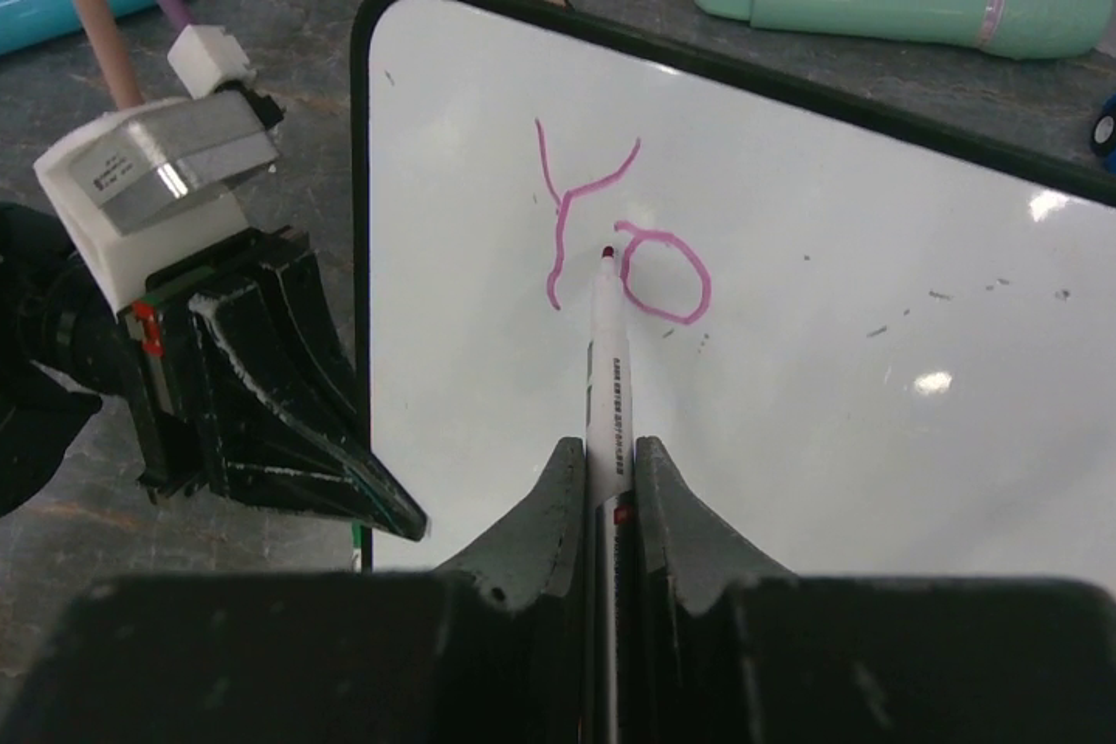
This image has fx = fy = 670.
Along the camera's viewing axis, the magenta Y-shaped stroke near (599, 185) is 18.1 cm out.
From the image, the width of the magenta Y-shaped stroke near (599, 185) is estimated at 2.6 cm.
Of the teal tube near (1023, 30) and the board, the one with the larger depth is the teal tube.
The range from the camera to the marker near (608, 440) is 12.8 cm.
